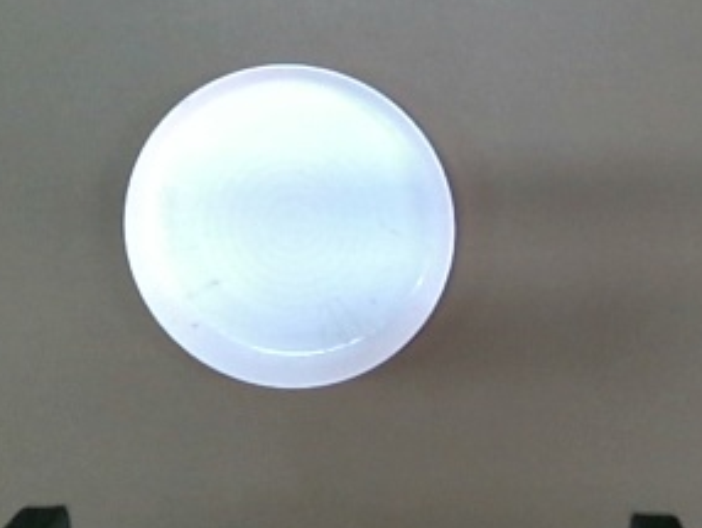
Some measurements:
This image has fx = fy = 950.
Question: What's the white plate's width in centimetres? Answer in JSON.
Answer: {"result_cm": 18.6}

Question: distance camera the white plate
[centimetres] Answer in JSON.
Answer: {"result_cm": 54.7}

